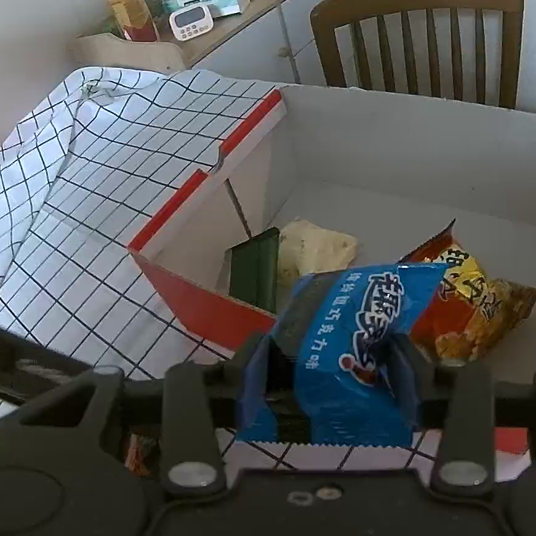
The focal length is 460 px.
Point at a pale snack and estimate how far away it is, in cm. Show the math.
Position in the image: (318, 244)
Endpoints: (279, 253), (354, 258)
Apparent size = sqrt((354 - 279)**2 + (258 - 253)**2) = 75 px
Physical size ~ 6.2 cm
Distance from the camera = focal length * physical size / apparent size = 460 * 6.2 / 75 = 38.0 cm
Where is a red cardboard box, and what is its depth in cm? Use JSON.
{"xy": [210, 306], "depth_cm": 27.3}
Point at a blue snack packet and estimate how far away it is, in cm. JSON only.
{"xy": [358, 327], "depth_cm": 12.5}
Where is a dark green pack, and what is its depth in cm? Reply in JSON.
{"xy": [256, 272], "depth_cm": 35.7}
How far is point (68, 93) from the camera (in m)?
0.688
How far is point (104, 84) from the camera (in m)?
0.710
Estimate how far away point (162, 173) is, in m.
0.538
